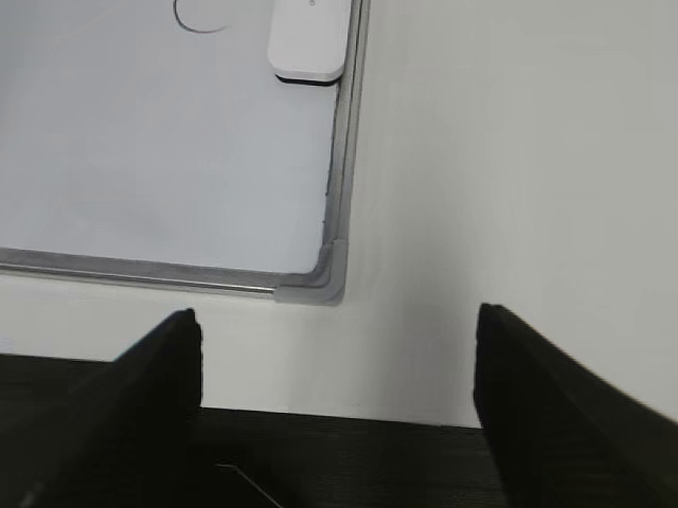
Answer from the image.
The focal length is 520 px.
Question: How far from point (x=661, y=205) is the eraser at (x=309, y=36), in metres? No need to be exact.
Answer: 0.30

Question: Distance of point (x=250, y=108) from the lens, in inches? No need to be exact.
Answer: 16

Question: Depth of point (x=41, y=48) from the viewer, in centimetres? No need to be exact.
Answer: 43

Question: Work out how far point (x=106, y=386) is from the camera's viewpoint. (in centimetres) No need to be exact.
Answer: 8

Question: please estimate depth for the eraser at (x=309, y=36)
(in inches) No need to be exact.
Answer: 17

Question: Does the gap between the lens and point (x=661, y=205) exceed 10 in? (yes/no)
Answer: yes

